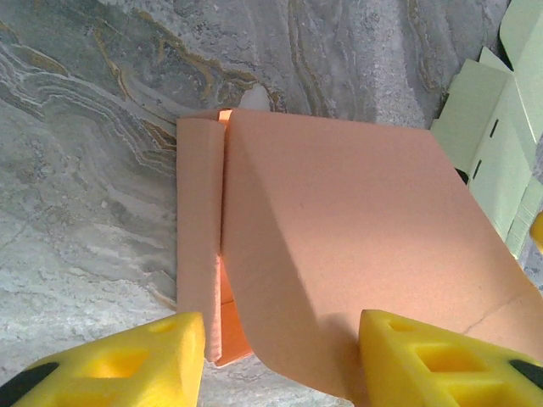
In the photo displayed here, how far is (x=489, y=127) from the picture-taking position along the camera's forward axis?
277mm

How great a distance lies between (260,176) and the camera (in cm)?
11.7

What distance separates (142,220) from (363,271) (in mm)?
100

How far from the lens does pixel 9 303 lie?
128mm

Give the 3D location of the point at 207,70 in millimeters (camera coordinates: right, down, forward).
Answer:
(-32, -63, 156)

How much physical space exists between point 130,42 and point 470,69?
27.8 centimetres

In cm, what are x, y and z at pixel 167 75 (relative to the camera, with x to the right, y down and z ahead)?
(-4.8, -5.6, 14.6)

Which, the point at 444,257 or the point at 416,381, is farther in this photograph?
the point at 444,257

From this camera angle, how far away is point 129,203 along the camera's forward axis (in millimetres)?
147

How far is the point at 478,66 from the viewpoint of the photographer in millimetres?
284

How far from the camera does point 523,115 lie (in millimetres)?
365

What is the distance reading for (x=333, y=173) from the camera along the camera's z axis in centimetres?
13.7

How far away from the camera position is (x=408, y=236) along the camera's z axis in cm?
13.8

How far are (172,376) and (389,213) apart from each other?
0.105 metres

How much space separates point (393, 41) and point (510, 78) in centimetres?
12.7

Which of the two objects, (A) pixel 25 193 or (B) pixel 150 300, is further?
(B) pixel 150 300

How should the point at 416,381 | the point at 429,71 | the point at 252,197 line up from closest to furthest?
1. the point at 416,381
2. the point at 252,197
3. the point at 429,71

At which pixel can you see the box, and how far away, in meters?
[339,220], 0.124 meters

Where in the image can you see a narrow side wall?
[199, 230]
